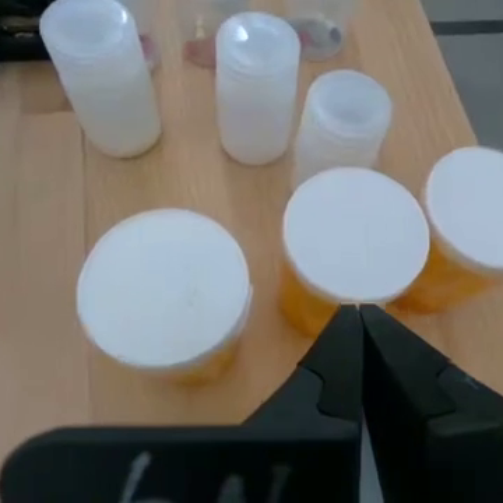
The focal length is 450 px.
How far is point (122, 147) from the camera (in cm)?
20.0
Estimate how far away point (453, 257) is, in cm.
14.5
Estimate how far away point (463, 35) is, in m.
1.563
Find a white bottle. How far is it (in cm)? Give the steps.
Location: (87, 27)
Edge pixels: (65, 90), (144, 60)
Apparent size = sqrt((144 - 65)^2 + (90 - 60)^2) = 85 px
Real size: about 3.3 cm
Distance = focal length * real size / apparent size = 450 * 3.3 / 85 = 17.5 cm
